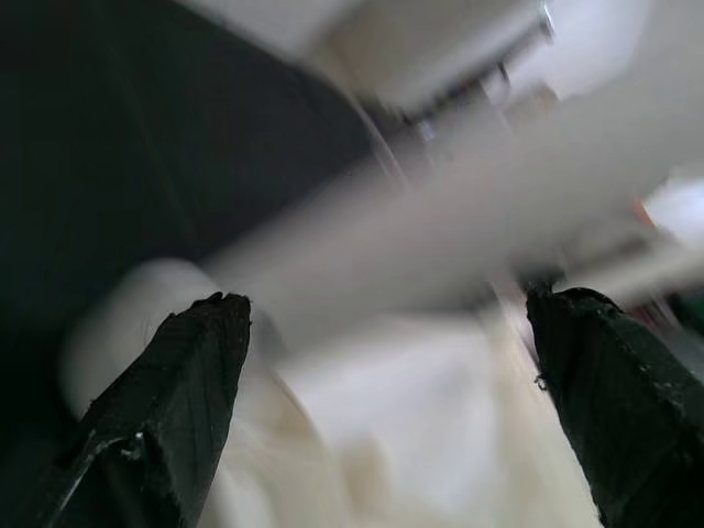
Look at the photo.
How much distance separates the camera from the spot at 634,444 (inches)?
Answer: approx. 2.6 inches
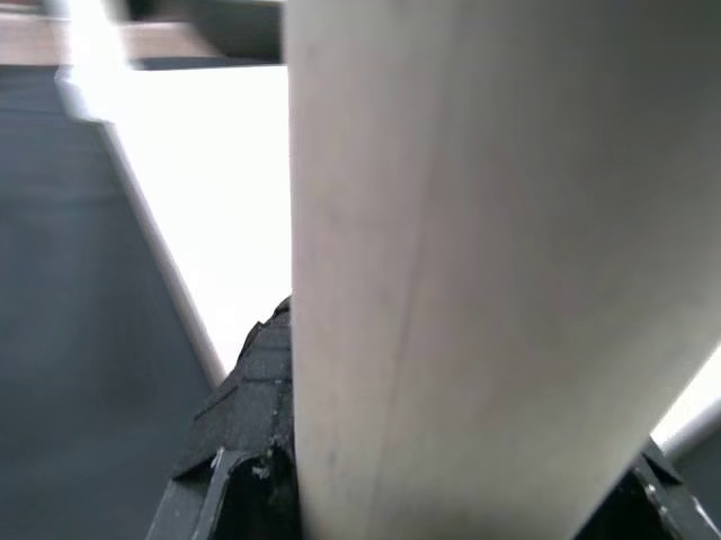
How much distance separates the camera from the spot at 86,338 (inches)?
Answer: approx. 8.2 inches
